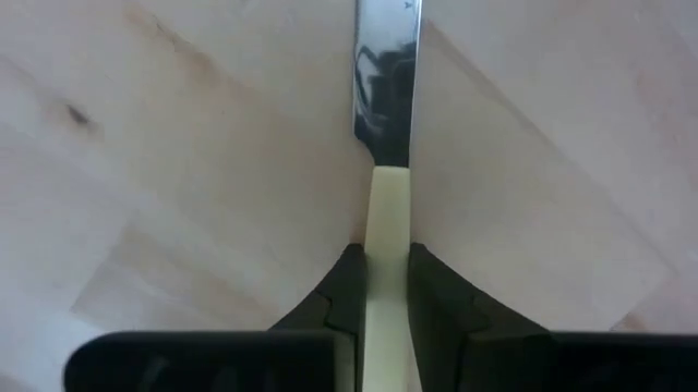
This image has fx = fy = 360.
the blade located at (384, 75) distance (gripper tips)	5 cm.
